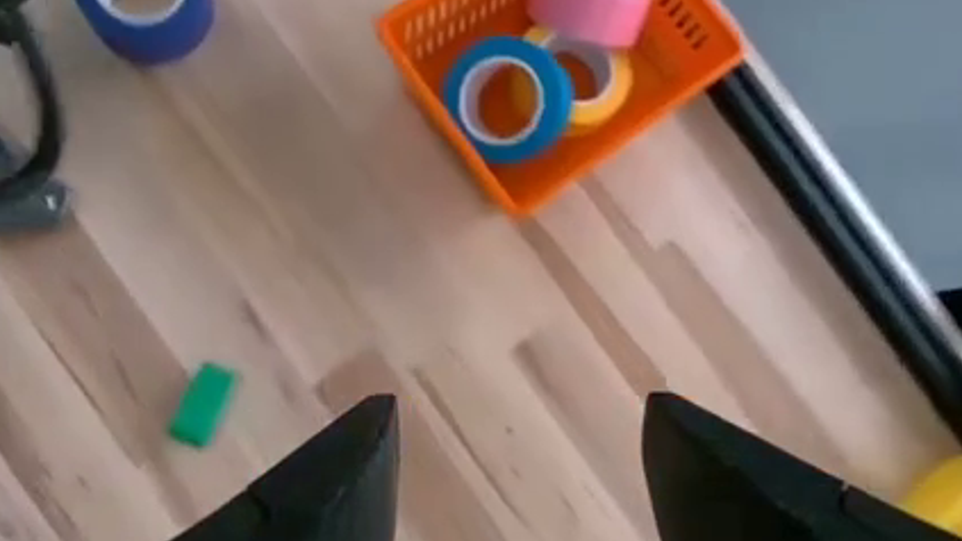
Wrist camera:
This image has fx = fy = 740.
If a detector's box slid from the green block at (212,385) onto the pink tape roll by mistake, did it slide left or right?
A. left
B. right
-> B
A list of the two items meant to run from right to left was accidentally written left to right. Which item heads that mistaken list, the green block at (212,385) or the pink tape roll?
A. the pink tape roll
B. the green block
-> B
